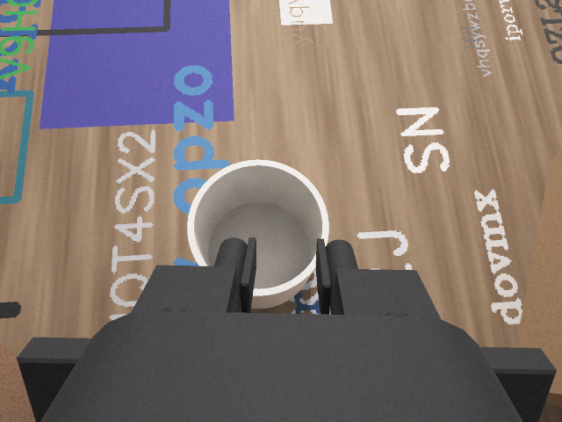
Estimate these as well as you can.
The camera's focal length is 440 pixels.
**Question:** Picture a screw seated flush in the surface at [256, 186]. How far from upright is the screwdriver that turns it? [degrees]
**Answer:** approximately 90 deg

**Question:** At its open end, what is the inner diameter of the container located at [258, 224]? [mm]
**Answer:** approximately 46 millimeters

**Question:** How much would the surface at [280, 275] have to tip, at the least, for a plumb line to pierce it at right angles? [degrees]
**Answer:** approximately 0 deg

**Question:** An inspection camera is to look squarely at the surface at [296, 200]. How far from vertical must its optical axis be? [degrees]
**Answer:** approximately 90 deg

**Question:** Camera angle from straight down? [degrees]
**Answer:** approximately 18 deg

